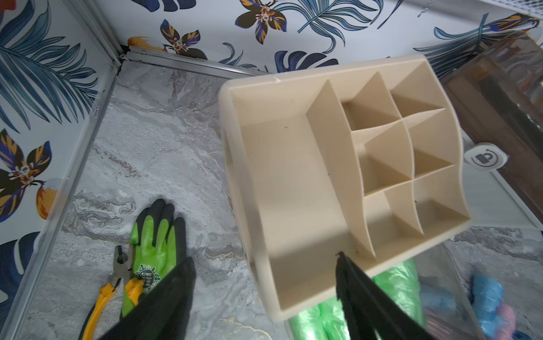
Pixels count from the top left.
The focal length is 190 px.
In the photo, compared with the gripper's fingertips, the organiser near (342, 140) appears higher.
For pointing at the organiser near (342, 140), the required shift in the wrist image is up.
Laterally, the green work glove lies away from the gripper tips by 19 cm left.
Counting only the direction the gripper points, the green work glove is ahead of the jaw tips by 18 cm.
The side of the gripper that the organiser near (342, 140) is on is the right.
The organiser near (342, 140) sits 16 cm from the camera.
